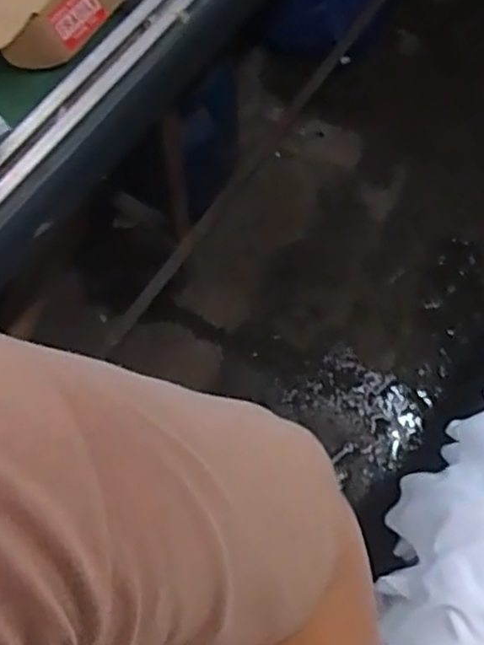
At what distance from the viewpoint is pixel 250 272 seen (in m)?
1.533

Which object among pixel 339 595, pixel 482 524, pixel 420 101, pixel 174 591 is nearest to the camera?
pixel 174 591

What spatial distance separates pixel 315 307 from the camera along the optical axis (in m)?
1.547

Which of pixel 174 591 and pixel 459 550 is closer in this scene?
pixel 174 591

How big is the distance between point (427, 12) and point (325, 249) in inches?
42.12

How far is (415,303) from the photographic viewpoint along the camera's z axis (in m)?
1.633

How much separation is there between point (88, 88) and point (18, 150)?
114 millimetres

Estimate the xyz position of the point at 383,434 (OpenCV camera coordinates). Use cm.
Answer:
(29.7, 22.7, 149.5)

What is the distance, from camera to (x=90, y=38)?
789mm

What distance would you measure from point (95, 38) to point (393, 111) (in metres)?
1.228

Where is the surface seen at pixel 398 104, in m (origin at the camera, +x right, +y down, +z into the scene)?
(0.439, -0.616, 1.842)

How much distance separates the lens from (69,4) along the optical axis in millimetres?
764

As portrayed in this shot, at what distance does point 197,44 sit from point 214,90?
0.380m

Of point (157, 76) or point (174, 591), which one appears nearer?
point (174, 591)

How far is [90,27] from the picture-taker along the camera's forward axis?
2.603ft

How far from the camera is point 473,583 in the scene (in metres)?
0.659

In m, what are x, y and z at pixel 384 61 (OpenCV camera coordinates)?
(0.411, -0.750, 1.864)

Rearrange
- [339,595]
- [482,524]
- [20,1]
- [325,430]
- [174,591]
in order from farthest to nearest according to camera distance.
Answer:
1. [325,430]
2. [20,1]
3. [482,524]
4. [339,595]
5. [174,591]

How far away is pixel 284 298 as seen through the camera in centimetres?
154.6

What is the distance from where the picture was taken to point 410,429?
58.65 inches

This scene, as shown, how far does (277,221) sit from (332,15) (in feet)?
2.283

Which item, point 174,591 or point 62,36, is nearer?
point 174,591

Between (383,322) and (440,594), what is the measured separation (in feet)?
2.980
